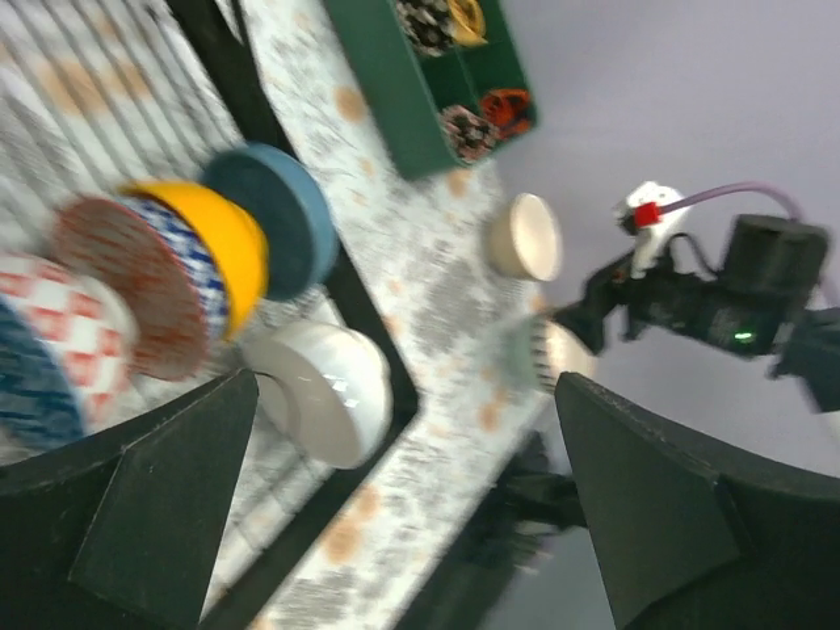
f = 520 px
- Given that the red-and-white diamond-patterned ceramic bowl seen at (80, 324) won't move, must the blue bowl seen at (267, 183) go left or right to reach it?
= left
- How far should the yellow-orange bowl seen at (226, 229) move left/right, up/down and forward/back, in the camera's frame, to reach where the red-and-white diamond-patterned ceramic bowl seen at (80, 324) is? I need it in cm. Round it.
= 4 left, 5 down, 7 back
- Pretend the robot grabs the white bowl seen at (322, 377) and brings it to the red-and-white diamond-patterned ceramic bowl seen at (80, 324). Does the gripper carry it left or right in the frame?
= left
